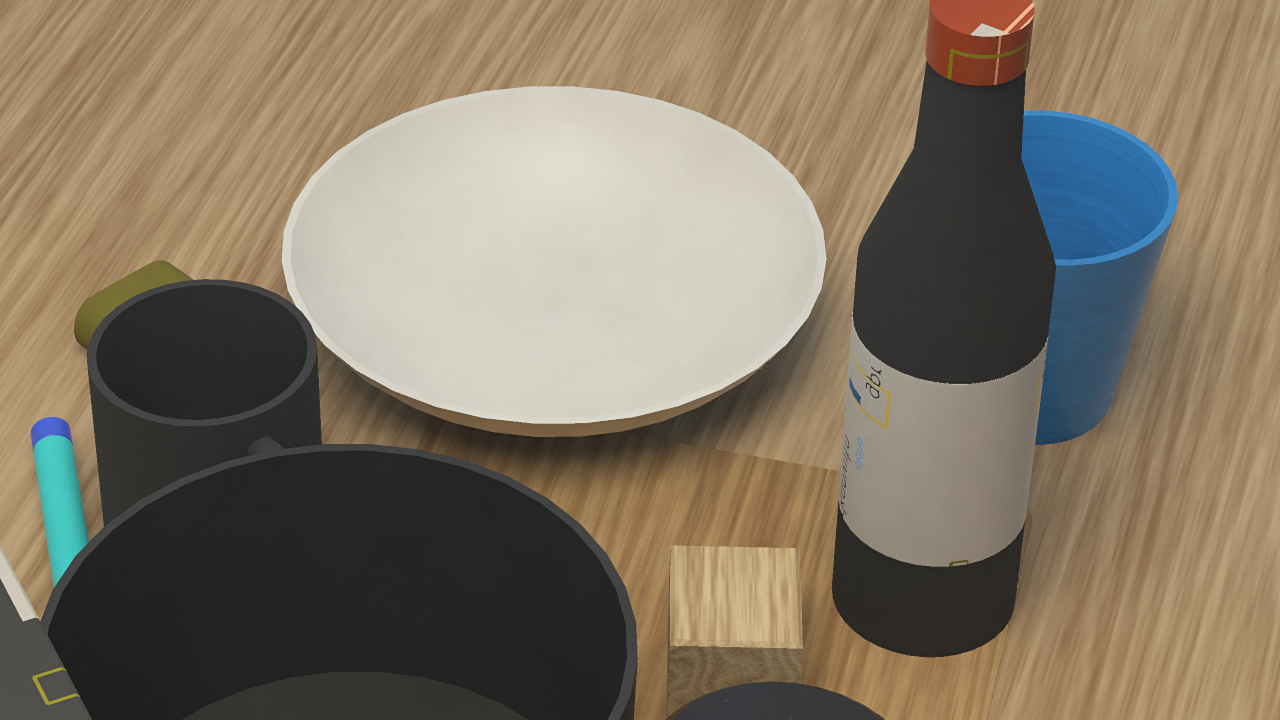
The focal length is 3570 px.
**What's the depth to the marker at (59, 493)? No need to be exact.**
1175 mm

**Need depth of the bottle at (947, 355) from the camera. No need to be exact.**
1062 mm

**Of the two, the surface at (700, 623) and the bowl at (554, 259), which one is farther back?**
The bowl at (554, 259)

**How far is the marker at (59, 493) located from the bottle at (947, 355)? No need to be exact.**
308 mm

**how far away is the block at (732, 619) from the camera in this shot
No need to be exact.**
1103 mm

